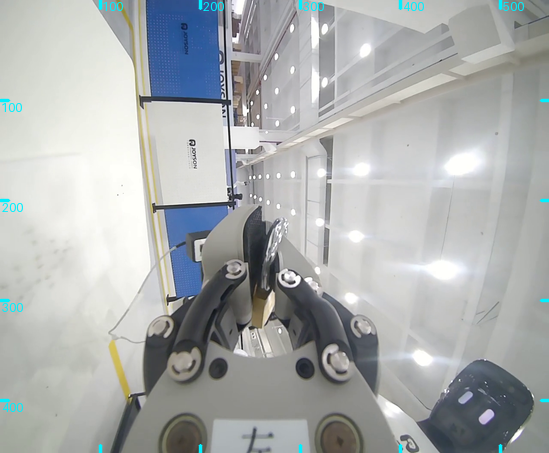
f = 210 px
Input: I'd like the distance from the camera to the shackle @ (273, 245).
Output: About 0.11 metres.
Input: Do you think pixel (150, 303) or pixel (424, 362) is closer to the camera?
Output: Looks like pixel (150, 303).
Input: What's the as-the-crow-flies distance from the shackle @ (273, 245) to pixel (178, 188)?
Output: It's about 3.00 metres.
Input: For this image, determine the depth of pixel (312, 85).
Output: Maybe 5.25 metres.
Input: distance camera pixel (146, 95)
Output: Roughly 2.42 metres from the viewpoint.
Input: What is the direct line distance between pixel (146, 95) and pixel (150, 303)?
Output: Looks like 2.57 metres.
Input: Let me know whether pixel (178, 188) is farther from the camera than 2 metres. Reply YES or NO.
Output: YES
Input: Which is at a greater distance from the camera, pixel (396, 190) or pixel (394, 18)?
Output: Pixel (396, 190) is further away.
